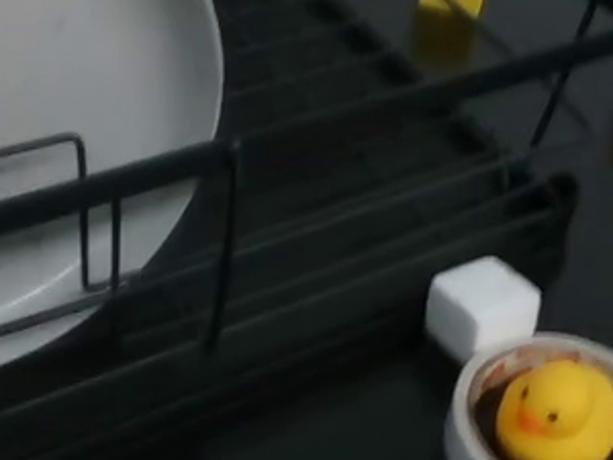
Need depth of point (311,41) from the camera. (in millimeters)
702 millimeters
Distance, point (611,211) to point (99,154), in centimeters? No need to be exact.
28 centimeters
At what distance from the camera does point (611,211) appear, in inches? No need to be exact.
25 inches
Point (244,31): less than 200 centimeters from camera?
yes
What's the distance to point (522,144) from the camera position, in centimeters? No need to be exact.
68 centimeters
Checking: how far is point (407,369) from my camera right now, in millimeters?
539 millimeters
